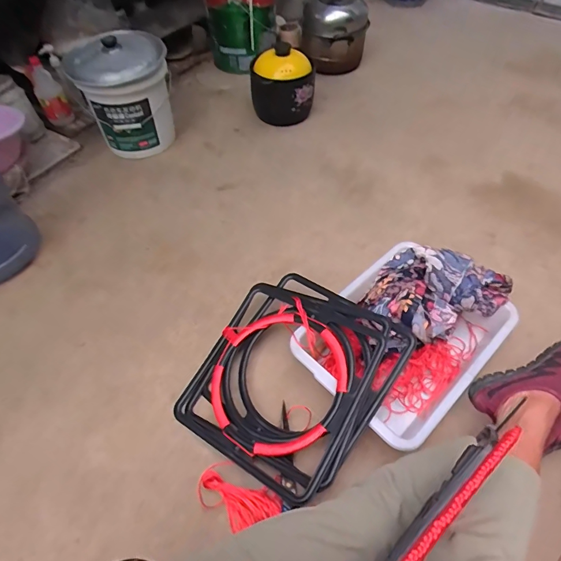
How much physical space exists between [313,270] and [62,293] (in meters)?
0.617

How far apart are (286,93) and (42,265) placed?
0.917 metres

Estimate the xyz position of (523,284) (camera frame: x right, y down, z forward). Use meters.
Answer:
(0.612, 0.009, 0.995)

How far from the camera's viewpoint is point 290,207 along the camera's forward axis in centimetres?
115.2

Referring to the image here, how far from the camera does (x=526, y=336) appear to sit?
890mm

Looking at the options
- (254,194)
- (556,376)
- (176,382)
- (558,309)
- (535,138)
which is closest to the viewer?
(556,376)

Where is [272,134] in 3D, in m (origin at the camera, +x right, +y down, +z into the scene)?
(-0.030, -0.519, 1.399)

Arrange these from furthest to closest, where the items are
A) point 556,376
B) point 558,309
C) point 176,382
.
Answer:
point 558,309 > point 176,382 > point 556,376

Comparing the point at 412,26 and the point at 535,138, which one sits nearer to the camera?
the point at 535,138

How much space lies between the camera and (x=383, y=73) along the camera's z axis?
161.5cm

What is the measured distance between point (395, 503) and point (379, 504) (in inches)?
0.88

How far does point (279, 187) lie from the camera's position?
1.201 meters

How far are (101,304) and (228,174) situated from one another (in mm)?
561

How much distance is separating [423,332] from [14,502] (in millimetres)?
821

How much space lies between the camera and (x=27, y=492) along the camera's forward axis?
2.363 feet

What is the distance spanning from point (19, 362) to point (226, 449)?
57.3cm

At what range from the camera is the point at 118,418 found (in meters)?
0.816

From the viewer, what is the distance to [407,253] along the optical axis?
0.871 m

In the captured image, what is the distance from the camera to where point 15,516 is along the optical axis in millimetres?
685

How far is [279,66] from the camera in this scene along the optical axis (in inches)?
50.84

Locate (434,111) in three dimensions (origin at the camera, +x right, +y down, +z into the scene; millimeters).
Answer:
(571, -627, 1464)

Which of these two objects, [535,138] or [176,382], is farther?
[535,138]

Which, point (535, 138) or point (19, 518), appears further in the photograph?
point (535, 138)
